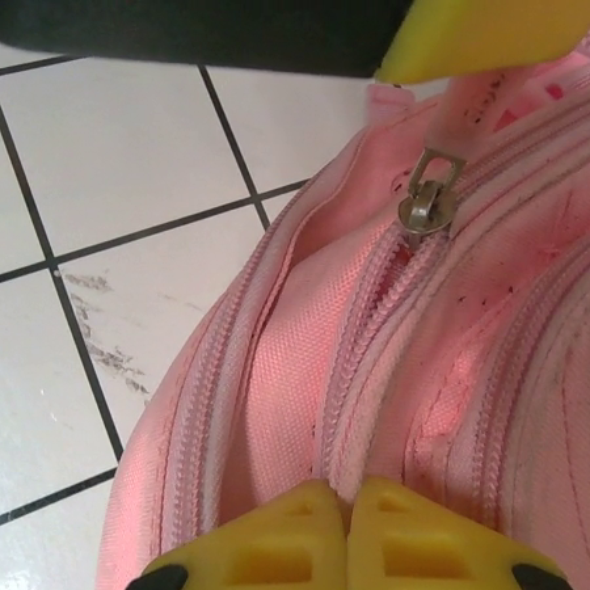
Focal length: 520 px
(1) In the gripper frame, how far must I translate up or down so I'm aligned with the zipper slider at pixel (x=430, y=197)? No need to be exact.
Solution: The up/down offset of the zipper slider at pixel (x=430, y=197) from the tool axis, in the tool frame, is 5 cm up.
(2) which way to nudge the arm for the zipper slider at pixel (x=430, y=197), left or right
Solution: With the gripper as reference, the zipper slider at pixel (x=430, y=197) sits to the right.
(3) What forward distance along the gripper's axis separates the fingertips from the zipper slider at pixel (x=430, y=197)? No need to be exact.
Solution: In the pointing direction, the distance still to close between the jaws and the zipper slider at pixel (x=430, y=197) is 3 cm.
